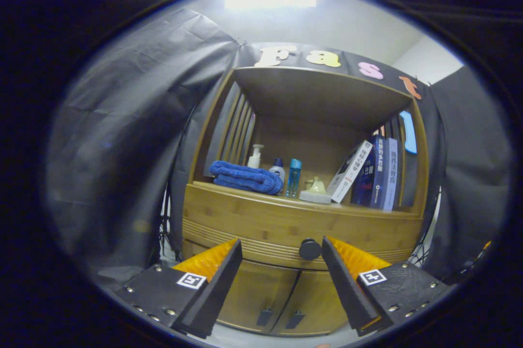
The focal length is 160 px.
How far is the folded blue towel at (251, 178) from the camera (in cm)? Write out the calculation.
Actual size ≈ 18.3 cm
Edges: (209, 171), (283, 185)
Size in pixels = √((283 − 209)² + (185 − 171)²) = 75 px
Distance from the camera = focal length × actual size / size in pixels = 160 × 18.3 / 75 = 39.0 cm
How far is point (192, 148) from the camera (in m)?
0.670
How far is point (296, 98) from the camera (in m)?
0.486
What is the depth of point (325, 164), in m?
0.656
